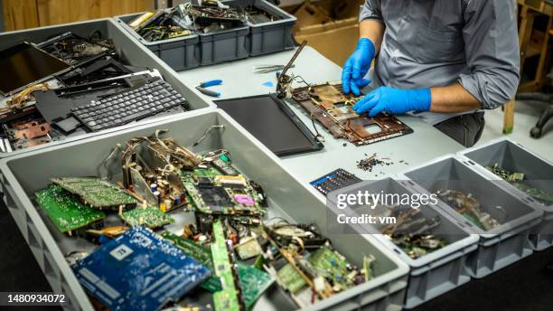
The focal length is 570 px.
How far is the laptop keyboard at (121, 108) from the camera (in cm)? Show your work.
Edge pixels: (81, 123), (177, 91)
True size ≈ 35.1 cm
Apparent size = √((177 - 81)² + (123 - 91)²) = 101 px
Depth = focal length × true size / apparent size = 570 × 35.1 / 101 = 198.1 cm
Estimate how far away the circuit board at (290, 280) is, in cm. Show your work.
Edge pixels: (281, 267), (301, 289)
True size ≈ 7.1 cm
Apparent size = √((301 - 281)² + (289 - 267)²) = 30 px
Depth = focal length × true size / apparent size = 570 × 7.1 / 30 = 134.9 cm
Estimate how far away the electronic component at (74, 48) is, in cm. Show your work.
Edge pixels: (35, 44), (113, 48)
True size ≈ 33.3 cm
Apparent size = √((113 - 35)² + (48 - 44)²) = 78 px
Depth = focal length × true size / apparent size = 570 × 33.3 / 78 = 243.3 cm
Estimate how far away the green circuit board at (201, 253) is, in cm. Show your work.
Edge pixels: (160, 234), (268, 287)
True size ≈ 28.7 cm
Apparent size = √((268 - 160)² + (287 - 234)²) = 120 px
Depth = focal length × true size / apparent size = 570 × 28.7 / 120 = 136.3 cm
